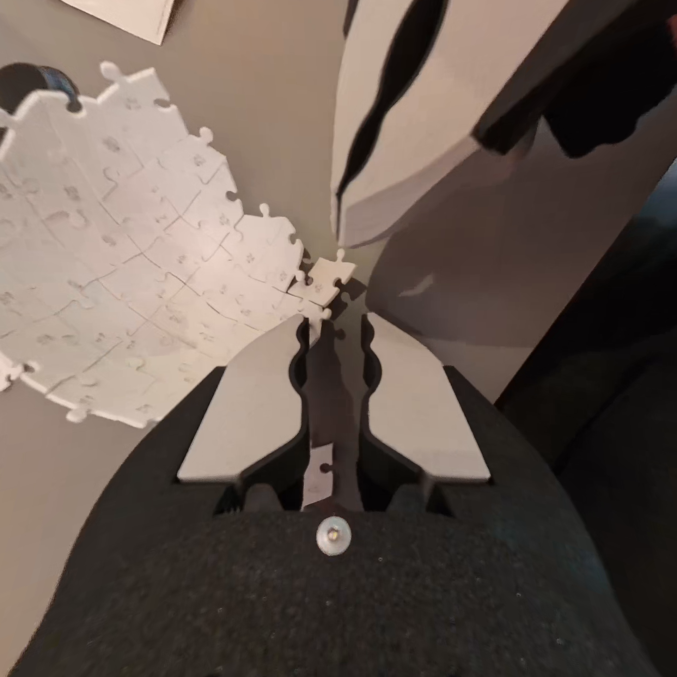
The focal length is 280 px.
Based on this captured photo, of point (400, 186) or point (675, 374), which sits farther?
point (675, 374)

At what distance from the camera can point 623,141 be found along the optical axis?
5.54 inches

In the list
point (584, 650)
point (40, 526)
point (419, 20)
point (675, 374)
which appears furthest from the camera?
point (40, 526)

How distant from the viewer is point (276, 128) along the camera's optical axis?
174 mm

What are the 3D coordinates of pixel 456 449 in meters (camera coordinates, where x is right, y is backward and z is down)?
(0.028, -0.068, 0.026)

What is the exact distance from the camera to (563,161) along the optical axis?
14.5 centimetres

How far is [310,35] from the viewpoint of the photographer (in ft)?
0.575

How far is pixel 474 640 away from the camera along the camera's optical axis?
39 mm

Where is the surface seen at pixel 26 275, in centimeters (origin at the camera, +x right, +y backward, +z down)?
(-11.5, -10.4, -2.3)

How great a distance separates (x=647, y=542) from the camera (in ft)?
0.380

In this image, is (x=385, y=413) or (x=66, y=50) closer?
(x=385, y=413)

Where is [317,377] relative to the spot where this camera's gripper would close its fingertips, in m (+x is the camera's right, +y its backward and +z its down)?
(-0.010, -0.014, 0.031)

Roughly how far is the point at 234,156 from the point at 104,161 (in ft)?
0.283

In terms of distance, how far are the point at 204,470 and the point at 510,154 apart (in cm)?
11.9

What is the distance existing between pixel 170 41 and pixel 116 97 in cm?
15.1

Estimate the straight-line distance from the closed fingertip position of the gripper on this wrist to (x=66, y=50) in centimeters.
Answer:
28.9

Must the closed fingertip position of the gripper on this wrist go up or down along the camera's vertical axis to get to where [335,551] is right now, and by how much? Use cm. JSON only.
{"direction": "down", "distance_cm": 4.8}

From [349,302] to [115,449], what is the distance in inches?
6.63

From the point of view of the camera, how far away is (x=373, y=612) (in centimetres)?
4.1

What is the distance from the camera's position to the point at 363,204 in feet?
0.292

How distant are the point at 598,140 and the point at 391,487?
0.103 meters

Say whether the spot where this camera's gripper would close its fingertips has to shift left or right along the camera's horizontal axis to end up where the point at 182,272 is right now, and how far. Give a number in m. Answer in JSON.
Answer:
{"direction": "left", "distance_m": 0.077}

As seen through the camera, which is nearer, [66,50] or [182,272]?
[182,272]

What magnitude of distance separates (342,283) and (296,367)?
0.064 m

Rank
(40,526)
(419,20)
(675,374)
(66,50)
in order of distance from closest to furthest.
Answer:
(419,20) → (675,374) → (40,526) → (66,50)

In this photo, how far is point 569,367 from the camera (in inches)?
5.73

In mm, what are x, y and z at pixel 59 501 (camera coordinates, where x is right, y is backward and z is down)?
(-174, -177, 102)
